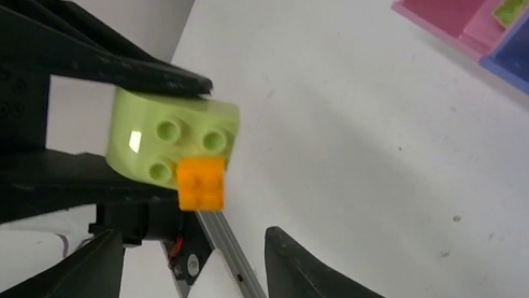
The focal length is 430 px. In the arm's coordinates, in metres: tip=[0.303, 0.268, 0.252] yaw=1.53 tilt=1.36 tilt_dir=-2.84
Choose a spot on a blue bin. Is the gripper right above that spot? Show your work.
Blue bin: at (520, 59)
Spot straight below the gripper: (504, 264)
Gap right in the image ≈ 0.052 m
Gap up in the image ≈ 0.101 m
Image right, in the arm's axes = (cos(yaw), sin(yaw)) = (cos(1.53), sin(1.53)) = (0.041, 0.999)
Image up, in the arm's axes = (-sin(yaw), cos(yaw)) = (-0.999, 0.041)
Move = gap right × image right + gap up × image up = 0.052 × (0.041, 0.999) + 0.101 × (-0.999, 0.041) = (-0.099, 0.056) m
Target = tip + move = (0.303, 0.268) + (-0.099, 0.056) = (0.204, 0.324) m
Distance to move = √((-0.099)² + 0.056²) = 0.114 m
Lined up (within 0.02 m)? 0.114 ≥ 0.02, so no
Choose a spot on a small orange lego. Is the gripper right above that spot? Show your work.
Small orange lego: at (200, 173)
Spot straight below the gripper: (504, 264)
Gap right in the image ≈ 0.009 m (measured parallel to the ground, though from here the point appears left of the landing spot)
Gap up in the image ≈ 0.020 m
Image right, in the arm's axes = (cos(yaw), sin(yaw)) = (cos(1.53), sin(1.53)) = (0.041, 0.999)
Image up, in the arm's axes = (-sin(yaw), cos(yaw)) = (-0.999, 0.041)
Move = gap right × image right + gap up × image up = 0.009 × (0.041, 0.999) + 0.020 × (-0.999, 0.041) = (-0.020, 0.010) m
Target = tip + move = (0.303, 0.268) + (-0.020, 0.010) = (0.283, 0.278) m
Distance to move = √((-0.020)² + 0.010²) = 0.022 m
Lined up (within 0.02 m)? 0.022 ≥ 0.02, so no
